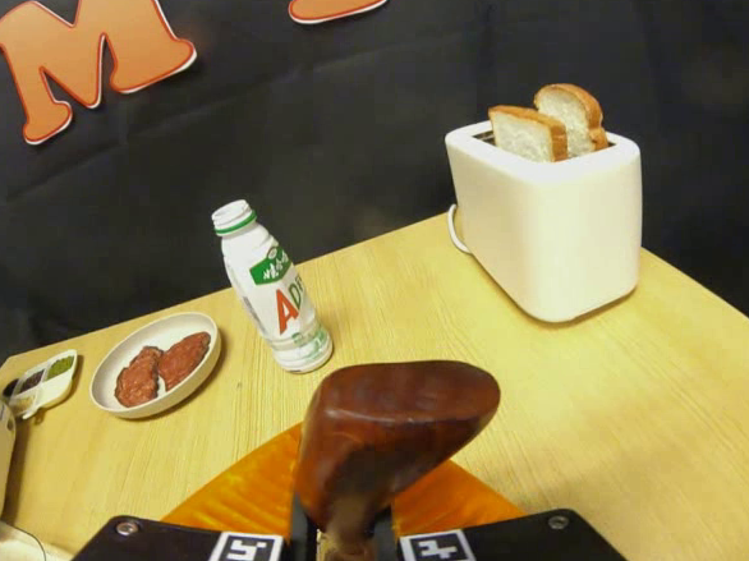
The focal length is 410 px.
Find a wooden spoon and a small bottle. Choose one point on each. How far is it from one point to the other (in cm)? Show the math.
Wooden spoon: at (395, 427), depth ~ 6.4 cm
Small bottle: at (271, 289), depth ~ 35.3 cm
Offset in the image plane ~ 6.8 cm
Depth offset = 35.3 - 6.4 = 28.9 cm
Straight-line distance = sqrt(offset in the image plane**2 + depth offset**2) = sqrt(6.8**2 + 28.9**2) = 29.7 cm
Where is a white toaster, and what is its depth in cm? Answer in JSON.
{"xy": [548, 217], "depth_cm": 27.4}
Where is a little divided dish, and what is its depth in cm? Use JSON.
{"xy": [42, 382], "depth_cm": 51.6}
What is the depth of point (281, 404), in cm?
36.4
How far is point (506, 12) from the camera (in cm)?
53.0
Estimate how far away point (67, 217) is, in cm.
66.1
